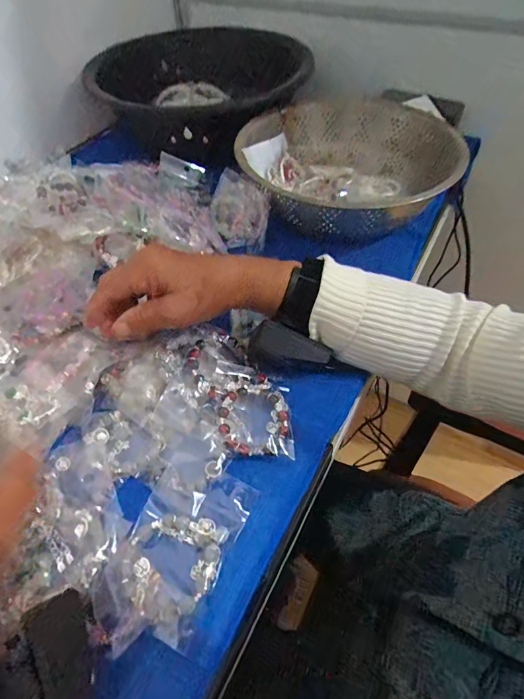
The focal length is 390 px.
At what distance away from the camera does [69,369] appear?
1.071 ft

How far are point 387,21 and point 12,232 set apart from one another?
690 millimetres

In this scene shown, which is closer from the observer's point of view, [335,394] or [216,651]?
[216,651]

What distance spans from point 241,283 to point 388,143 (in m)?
0.404

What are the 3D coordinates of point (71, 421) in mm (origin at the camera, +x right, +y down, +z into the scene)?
(-155, 58, 315)

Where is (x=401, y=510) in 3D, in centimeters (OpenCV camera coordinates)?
(18.4, 21.2, 50.8)

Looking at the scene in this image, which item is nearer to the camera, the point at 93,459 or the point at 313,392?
the point at 93,459

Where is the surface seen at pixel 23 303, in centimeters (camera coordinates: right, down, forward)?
(-23.2, -4.5, 37.7)

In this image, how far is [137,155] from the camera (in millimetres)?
584

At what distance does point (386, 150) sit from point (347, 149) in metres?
0.057

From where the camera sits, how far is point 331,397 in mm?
345

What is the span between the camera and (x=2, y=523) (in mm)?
214

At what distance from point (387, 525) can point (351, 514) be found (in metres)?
0.047

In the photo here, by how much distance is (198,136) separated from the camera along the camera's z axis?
1.805ft

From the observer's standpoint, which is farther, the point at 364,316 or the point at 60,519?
the point at 364,316

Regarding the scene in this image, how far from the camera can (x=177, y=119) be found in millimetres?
540

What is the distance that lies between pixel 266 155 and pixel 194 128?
118 mm

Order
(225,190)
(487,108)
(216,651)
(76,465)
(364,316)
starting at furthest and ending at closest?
(487,108) → (225,190) → (364,316) → (76,465) → (216,651)

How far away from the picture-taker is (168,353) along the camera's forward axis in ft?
1.115

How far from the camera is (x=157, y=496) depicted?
0.289 metres

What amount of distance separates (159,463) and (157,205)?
1.030 feet

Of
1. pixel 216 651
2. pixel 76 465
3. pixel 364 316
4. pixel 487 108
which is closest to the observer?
pixel 216 651

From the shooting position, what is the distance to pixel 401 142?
545 millimetres
